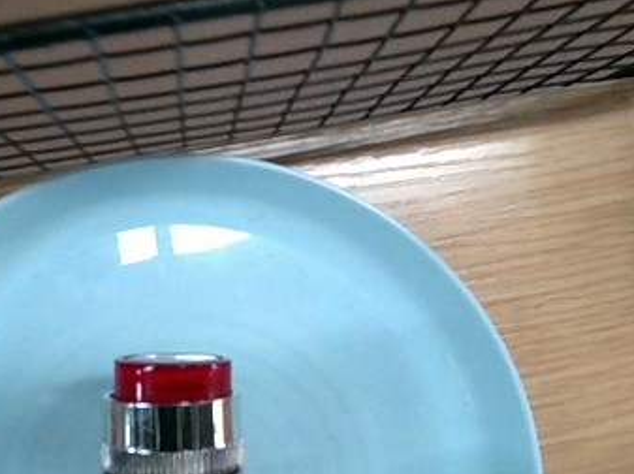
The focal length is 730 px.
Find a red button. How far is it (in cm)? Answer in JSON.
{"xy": [162, 379], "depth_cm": 13.6}
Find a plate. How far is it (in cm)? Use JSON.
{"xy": [392, 448], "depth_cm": 20.2}
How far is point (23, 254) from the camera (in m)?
0.190
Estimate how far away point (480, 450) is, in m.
0.199
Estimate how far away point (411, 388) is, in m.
0.201
